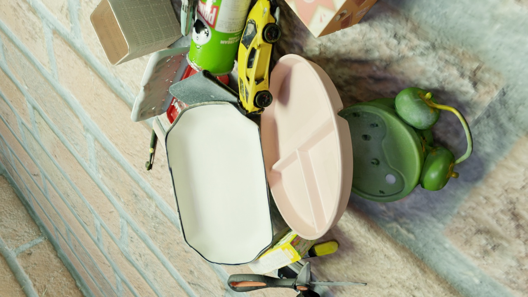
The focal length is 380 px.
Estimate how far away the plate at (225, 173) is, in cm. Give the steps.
Edge pixels: (208, 101), (233, 264)
True size parallel to the image plane ≈ 26.2 cm
Apparent size = √((233 - 208)² + (264 - 101)²) = 165 px
Depth = focal length · true size / apparent size = 380 · 26.2 / 165 = 60.3 cm
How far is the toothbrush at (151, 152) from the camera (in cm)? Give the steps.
Edge pixels: (154, 131), (147, 170)
True size parallel to the image plane ≈ 9.3 cm
Apparent size = √((154 - 147)² + (170 - 131)²) = 40 px
Depth = focal length · true size / apparent size = 380 · 9.3 / 40 = 88.4 cm
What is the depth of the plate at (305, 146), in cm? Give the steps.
Edge pixels: (291, 54), (320, 238)
True size parallel to the image plane ≈ 23.5 cm
Apparent size = √((320 - 291)² + (238 - 54)²) = 186 px
Depth = focal length · true size / apparent size = 380 · 23.5 / 186 = 48.0 cm
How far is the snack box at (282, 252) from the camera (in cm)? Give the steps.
Edge pixels: (248, 265), (315, 240)
True size parallel to the image plane ≈ 11.4 cm
Apparent size = √((315 - 248)² + (265 - 240)²) = 72 px
Depth = focal length · true size / apparent size = 380 · 11.4 / 72 = 60.2 cm
